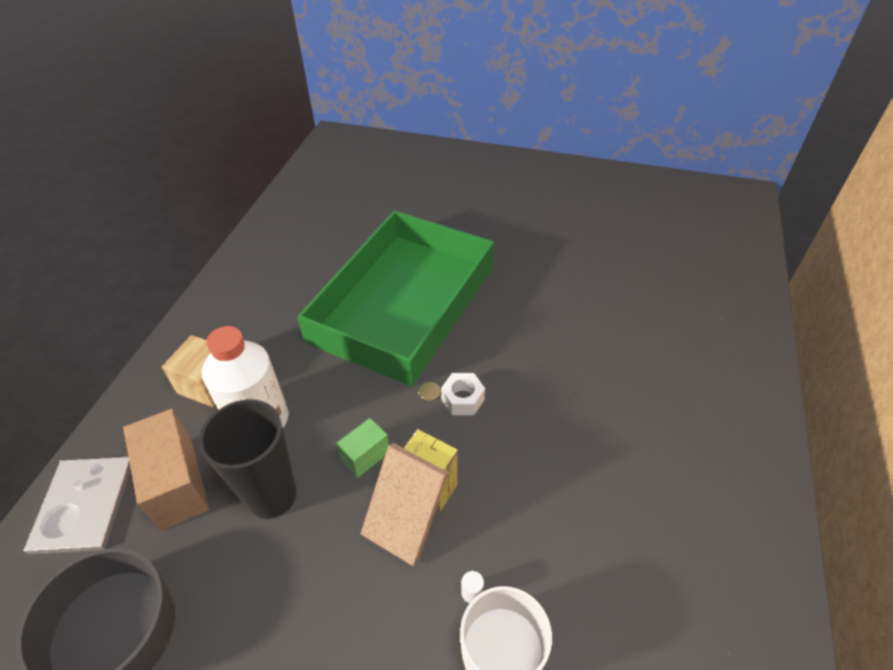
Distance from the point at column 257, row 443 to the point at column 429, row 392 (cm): 18
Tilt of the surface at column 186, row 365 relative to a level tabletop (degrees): 0
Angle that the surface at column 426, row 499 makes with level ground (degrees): 53
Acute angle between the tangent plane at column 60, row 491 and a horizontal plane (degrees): 0
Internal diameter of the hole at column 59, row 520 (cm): 3
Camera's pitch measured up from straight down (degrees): 41
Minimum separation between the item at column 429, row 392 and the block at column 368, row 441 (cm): 7
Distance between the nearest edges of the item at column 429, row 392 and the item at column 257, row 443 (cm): 15
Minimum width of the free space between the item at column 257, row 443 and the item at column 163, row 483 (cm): 3
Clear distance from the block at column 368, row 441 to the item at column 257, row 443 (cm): 4
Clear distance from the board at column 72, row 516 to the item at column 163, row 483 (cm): 1
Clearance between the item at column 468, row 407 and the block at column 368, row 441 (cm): 7
